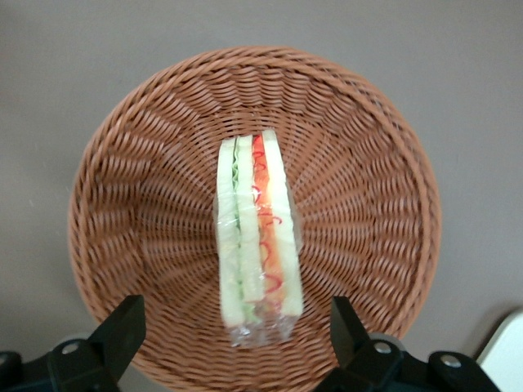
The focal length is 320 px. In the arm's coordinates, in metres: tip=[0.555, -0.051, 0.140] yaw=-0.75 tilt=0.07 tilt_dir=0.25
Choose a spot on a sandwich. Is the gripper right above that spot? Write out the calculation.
Sandwich: at (256, 233)
Where the gripper would land: (241, 287)
Offset right in the image ≈ 0.010 m
Offset up in the image ≈ 0.026 m
Image right, in the arm's axes = (cos(yaw), sin(yaw)) = (cos(-0.75), sin(-0.75)) = (0.732, -0.682)
Image up, in the arm's axes = (-sin(yaw), cos(yaw)) = (0.682, 0.732)
Move = offset right × image right + offset up × image up = 0.010 × (0.732, -0.682) + 0.026 × (0.682, 0.732) = (0.025, 0.012) m
New position = tip + move = (0.555, -0.051) + (0.025, 0.012) = (0.580, -0.039) m
Distance to move = √(0.025² + 0.012²) = 0.028 m
Lined up (within 0.02 m)? 0.028 ≥ 0.02, so no
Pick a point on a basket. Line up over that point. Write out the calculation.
Basket: at (154, 138)
Where the gripper would land: (241, 287)
Offset right in the image ≈ -0.072 m
Offset up in the image ≈ 0.094 m
Image right, in the arm's axes = (cos(yaw), sin(yaw)) = (cos(-0.75), sin(-0.75)) = (0.732, -0.682)
Image up, in the arm's axes = (-sin(yaw), cos(yaw)) = (0.682, 0.732)
Move = offset right × image right + offset up × image up = -0.072 × (0.732, -0.682) + 0.094 × (0.682, 0.732) = (0.011, 0.118) m
New position = tip + move = (0.555, -0.051) + (0.011, 0.118) = (0.566, 0.067) m
Distance to move = √(0.011² + 0.118²) = 0.119 m
Lined up to begin with (within 0.02 m)? 0.119 ≥ 0.02, so no
